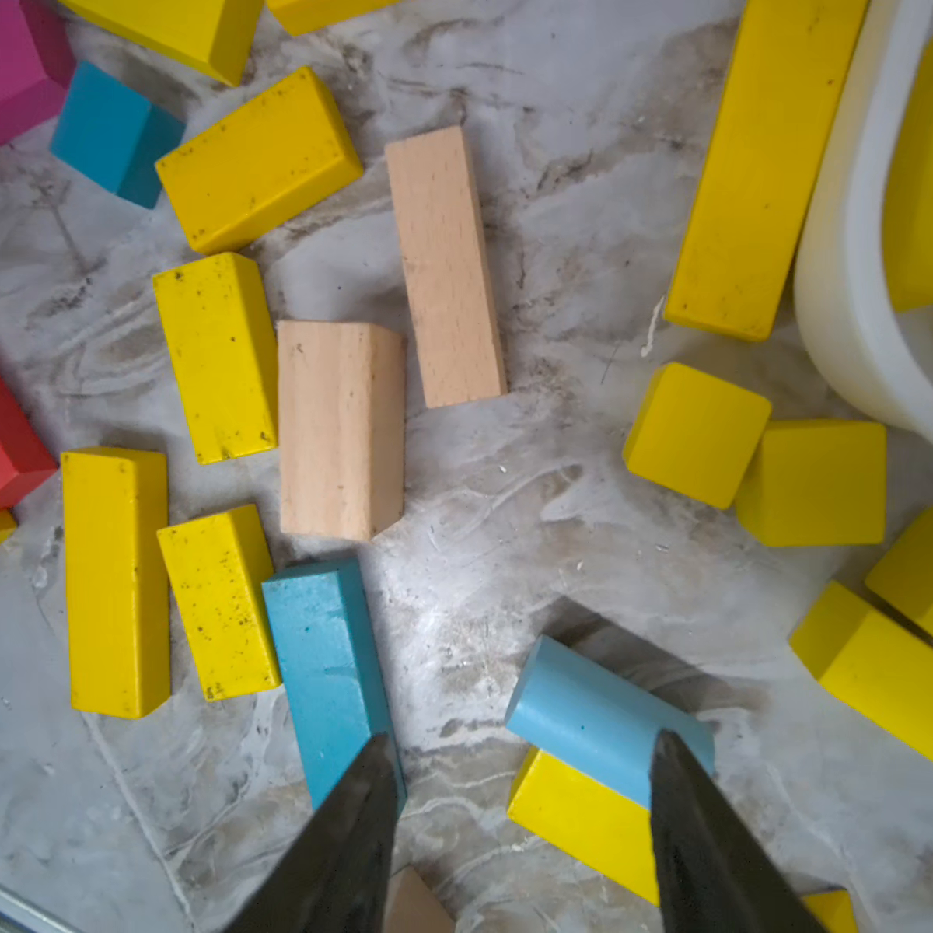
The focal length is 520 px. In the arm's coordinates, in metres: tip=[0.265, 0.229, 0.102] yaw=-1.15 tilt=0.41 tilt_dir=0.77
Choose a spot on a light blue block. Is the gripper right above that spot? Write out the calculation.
Light blue block: at (591, 703)
Where the gripper would land: (563, 602)
Error right in the image ≈ 0.011 m
Error up in the image ≈ -0.020 m
Image right, in the arm's axes = (cos(yaw), sin(yaw)) = (cos(-1.15), sin(-1.15)) = (0.408, -0.913)
Image up, in the arm's axes = (-sin(yaw), cos(yaw)) = (0.913, 0.408)
Move = error right × image right + error up × image up = 0.011 × (0.408, -0.913) + (-0.020) × (0.913, 0.408) = (-0.014, -0.018) m
New position = tip + move = (0.265, 0.229) + (-0.014, -0.018) = (0.251, 0.211) m
Distance to move = √((-0.014)² + (-0.018)²) = 0.023 m
Lined up (within 0.02 m)? 0.023 ≥ 0.02, so no
